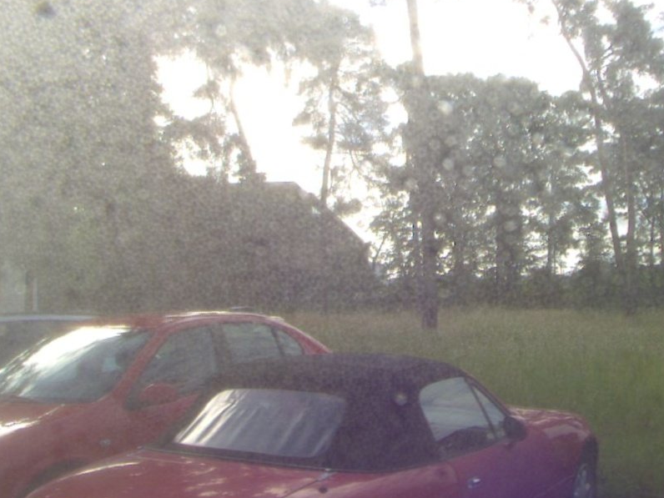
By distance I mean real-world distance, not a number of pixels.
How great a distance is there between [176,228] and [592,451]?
12418 millimetres

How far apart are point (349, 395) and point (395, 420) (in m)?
0.26

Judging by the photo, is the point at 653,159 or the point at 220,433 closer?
the point at 220,433

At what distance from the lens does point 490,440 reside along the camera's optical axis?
417cm

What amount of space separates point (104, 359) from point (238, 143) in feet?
30.6

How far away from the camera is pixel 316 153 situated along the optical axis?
61844 millimetres

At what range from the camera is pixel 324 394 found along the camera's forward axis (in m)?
3.60

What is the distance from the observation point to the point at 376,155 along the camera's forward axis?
56.5 metres

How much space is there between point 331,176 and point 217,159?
43500 millimetres

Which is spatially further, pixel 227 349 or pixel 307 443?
pixel 227 349

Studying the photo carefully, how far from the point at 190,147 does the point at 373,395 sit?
1163 cm

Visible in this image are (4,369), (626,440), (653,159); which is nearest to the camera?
(4,369)

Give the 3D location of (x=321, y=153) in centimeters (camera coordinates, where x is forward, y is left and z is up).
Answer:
(6202, 73, 681)

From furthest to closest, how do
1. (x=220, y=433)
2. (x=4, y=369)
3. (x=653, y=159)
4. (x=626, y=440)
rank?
(x=653, y=159), (x=626, y=440), (x=4, y=369), (x=220, y=433)

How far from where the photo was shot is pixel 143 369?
17.2ft

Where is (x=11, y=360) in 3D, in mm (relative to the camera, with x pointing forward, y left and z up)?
(5903, 2280, -773)

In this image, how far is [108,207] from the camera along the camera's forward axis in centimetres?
1376

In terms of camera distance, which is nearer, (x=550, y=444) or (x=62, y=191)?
(x=550, y=444)

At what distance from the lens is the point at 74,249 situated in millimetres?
30283

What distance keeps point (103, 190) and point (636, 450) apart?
32.4ft

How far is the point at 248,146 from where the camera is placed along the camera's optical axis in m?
15.5

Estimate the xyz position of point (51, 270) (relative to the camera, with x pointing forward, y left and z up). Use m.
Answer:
(27.77, 9.32, -0.74)

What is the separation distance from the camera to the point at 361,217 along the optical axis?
59.1 m
